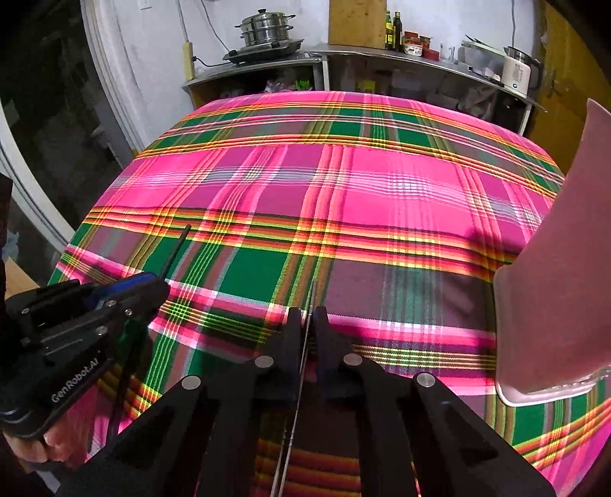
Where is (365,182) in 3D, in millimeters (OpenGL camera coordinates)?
(51, 62, -185)

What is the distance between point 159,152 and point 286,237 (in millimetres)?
286

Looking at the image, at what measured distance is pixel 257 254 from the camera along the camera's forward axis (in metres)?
0.16

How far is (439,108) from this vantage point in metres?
0.31

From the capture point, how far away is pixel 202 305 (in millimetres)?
138

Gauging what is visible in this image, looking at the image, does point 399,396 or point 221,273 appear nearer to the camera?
point 399,396

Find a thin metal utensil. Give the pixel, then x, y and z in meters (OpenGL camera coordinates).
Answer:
[292, 429], at (-0.006, -0.085, -0.094)

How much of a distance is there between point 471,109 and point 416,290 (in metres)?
1.46

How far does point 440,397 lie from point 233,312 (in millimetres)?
116

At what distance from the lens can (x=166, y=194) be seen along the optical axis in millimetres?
210

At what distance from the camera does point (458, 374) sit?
9.6cm

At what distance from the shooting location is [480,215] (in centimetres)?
15.5

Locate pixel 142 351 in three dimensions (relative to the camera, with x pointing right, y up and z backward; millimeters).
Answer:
(-109, -64, -122)

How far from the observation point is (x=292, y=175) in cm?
20.0

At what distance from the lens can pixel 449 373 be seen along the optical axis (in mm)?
97

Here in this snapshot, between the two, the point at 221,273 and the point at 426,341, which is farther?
the point at 221,273

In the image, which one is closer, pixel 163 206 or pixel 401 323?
pixel 401 323

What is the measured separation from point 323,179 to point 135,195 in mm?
222
